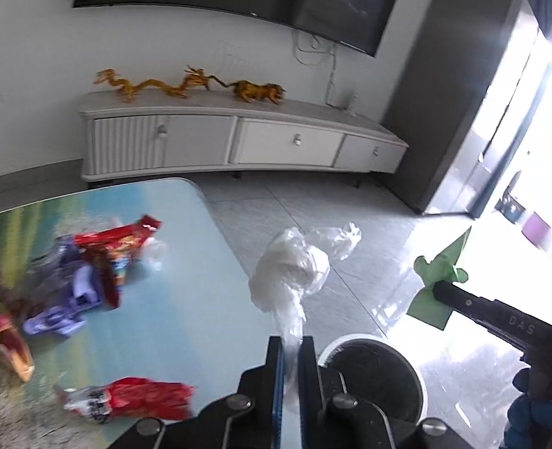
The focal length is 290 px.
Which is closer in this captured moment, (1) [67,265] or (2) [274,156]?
(1) [67,265]

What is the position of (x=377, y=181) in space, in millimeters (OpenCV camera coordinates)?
(732, -332, 2035)

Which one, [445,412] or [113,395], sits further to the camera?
[445,412]

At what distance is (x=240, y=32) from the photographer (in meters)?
1.161

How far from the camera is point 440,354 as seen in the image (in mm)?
891

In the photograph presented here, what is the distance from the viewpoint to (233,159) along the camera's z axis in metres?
1.293

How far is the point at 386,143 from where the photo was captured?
165.2 centimetres

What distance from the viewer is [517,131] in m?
1.701

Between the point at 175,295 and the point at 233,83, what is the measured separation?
1.213m

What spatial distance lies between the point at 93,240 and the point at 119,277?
4.4 centimetres

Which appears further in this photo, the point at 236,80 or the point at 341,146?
the point at 341,146

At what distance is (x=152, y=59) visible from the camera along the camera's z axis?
105.0 centimetres

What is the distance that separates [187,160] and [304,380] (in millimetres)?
1203

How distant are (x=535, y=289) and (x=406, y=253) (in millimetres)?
1467

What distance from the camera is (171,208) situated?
397mm

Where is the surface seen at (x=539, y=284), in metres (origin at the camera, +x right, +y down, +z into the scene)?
(2.280, 0.413, 1.718)

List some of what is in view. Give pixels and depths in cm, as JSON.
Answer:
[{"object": "tabletop", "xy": [181, 280], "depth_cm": 30.3}]

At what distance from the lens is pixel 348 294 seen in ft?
3.372
